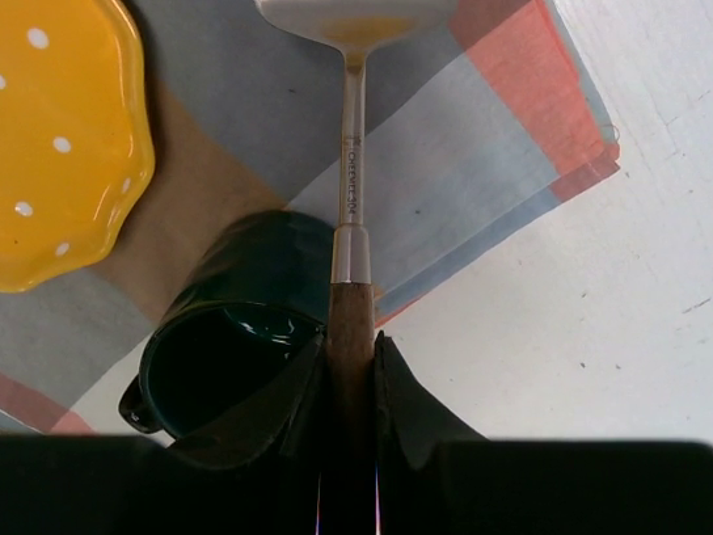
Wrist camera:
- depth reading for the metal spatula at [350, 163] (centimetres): 13.2
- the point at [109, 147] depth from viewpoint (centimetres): 22.5
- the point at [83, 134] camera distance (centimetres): 22.3
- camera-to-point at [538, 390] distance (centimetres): 31.1
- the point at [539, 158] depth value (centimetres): 22.5
